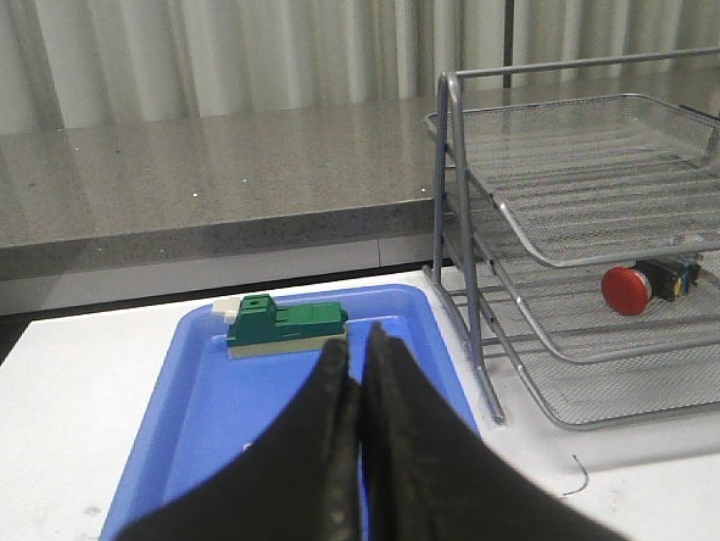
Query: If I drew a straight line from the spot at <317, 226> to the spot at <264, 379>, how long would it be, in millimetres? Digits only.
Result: 214
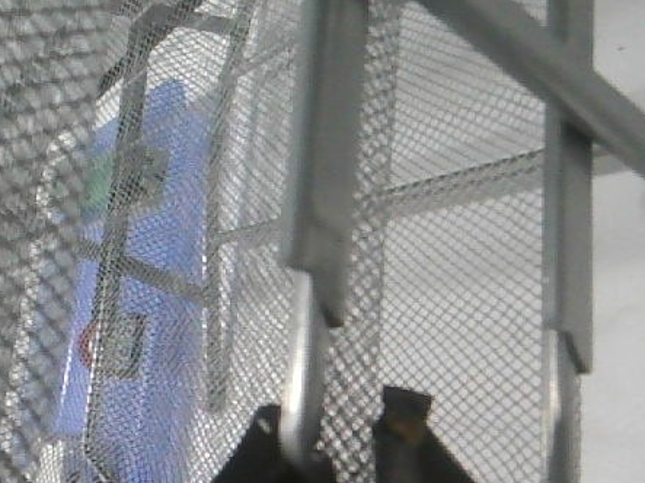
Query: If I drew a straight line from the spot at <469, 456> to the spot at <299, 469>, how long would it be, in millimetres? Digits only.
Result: 153
